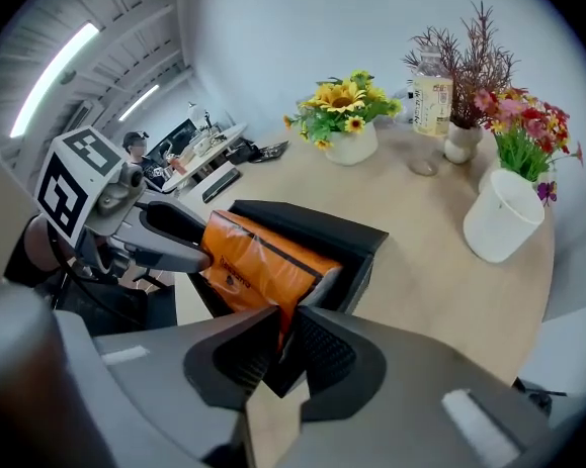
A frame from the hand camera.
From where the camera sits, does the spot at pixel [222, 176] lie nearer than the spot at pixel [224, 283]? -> No
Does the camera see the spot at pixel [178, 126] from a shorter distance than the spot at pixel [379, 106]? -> No
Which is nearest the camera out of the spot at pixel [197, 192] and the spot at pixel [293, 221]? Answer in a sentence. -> Of the spot at pixel [197, 192] and the spot at pixel [293, 221], nearest the camera position is the spot at pixel [293, 221].
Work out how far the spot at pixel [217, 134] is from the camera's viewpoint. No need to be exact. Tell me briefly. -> The depth of the spot at pixel [217, 134] is 112 centimeters.
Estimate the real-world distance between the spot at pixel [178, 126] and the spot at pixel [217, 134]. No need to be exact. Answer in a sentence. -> The distance separating the spot at pixel [178, 126] and the spot at pixel [217, 134] is roughly 408 centimeters.
